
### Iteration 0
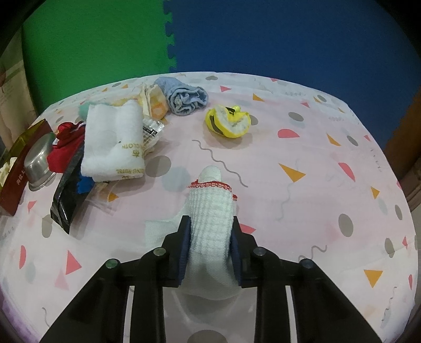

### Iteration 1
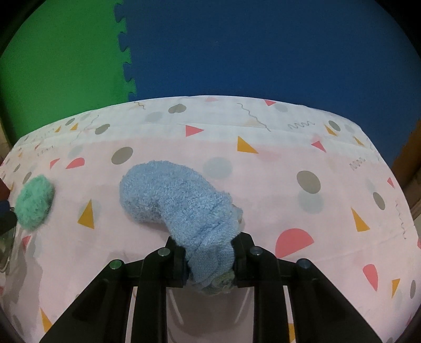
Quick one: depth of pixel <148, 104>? 27.4 cm.
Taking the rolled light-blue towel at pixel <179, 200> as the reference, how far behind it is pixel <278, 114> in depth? 16.0 cm.
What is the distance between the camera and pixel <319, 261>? 10.1 cm.
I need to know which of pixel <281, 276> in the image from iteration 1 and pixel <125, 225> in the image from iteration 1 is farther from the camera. Pixel <125, 225> in the image from iteration 1.
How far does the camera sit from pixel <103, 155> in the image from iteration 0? 12.9 cm.
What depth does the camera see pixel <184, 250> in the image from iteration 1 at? 7.8 cm.
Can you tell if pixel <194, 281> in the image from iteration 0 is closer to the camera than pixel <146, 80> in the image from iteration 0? Yes.
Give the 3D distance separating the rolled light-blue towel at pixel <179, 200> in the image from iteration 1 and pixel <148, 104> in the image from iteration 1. 26.3 cm.
